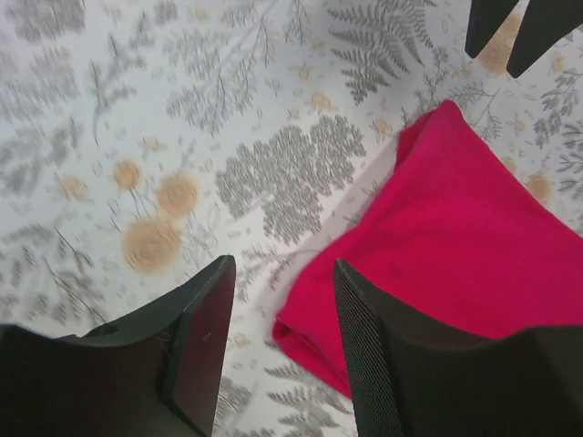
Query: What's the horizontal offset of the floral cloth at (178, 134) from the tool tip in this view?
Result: 80 mm to the left
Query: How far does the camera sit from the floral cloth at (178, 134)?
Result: 272 mm
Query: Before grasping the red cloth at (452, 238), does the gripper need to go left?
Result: no
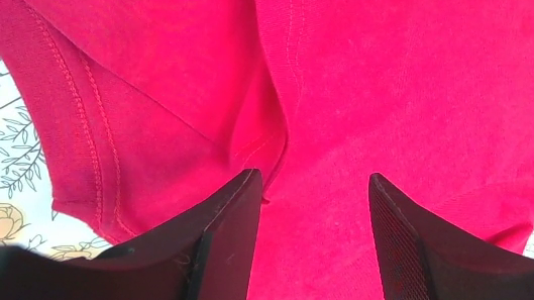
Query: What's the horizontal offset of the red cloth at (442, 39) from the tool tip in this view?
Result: 70 mm to the right
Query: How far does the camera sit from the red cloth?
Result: 215 mm
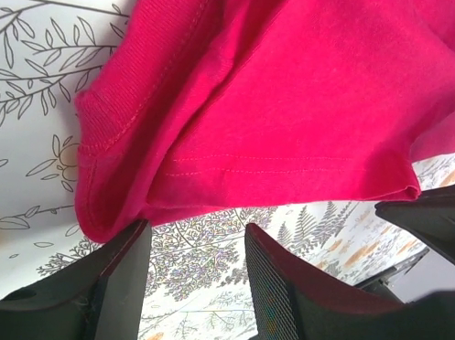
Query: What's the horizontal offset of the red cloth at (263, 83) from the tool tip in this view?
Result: 24 mm to the right
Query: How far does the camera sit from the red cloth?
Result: 128 mm
